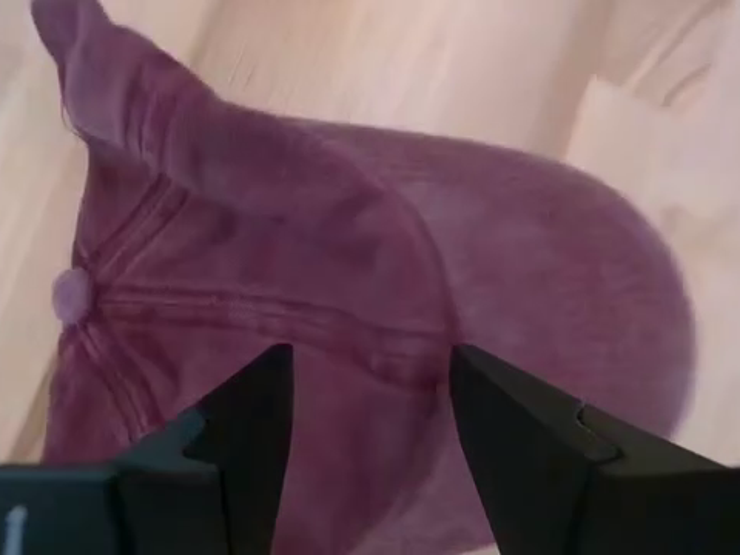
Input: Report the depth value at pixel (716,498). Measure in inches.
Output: 1.8 inches
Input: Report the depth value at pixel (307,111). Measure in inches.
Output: 7.1 inches
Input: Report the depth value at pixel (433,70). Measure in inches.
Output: 7.5 inches
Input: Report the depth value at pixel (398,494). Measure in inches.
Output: 5.9 inches
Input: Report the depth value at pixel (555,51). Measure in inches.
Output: 8.0 inches
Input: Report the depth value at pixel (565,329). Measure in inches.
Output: 6.7 inches
